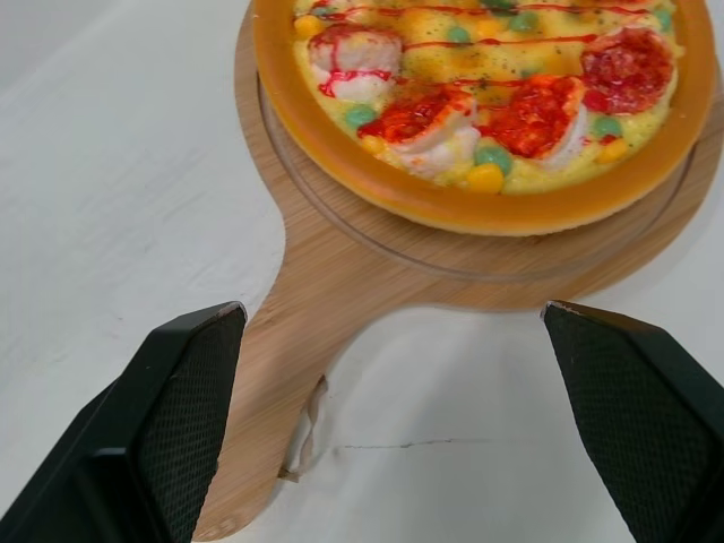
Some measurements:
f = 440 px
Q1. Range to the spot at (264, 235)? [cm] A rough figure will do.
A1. 17

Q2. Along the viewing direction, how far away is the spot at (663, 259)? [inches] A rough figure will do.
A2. 6

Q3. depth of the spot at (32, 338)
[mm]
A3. 156

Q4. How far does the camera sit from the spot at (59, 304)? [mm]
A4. 159

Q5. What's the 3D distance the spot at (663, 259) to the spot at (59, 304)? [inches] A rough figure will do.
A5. 9

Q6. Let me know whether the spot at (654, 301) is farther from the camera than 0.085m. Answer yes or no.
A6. yes

